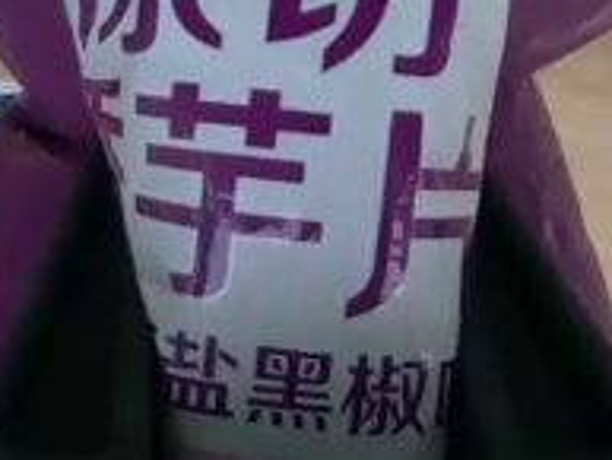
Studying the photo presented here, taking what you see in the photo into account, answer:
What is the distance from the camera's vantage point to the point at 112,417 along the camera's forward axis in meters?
0.081

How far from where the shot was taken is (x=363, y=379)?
84 millimetres

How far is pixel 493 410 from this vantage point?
83 mm

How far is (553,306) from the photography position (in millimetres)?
92

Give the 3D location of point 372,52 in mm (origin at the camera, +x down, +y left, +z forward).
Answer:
(-13, -5, 77)

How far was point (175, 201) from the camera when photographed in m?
0.080

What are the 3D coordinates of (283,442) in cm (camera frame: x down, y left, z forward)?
(1.7, 0.2, 8.4)

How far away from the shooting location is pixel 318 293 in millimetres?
81

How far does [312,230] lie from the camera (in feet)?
0.262

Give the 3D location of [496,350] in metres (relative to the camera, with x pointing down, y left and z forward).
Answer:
(0.010, -0.016, 0.091)

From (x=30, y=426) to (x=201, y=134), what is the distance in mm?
27

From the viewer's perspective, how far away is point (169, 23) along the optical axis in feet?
0.253

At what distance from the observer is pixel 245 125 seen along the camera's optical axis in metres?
0.078
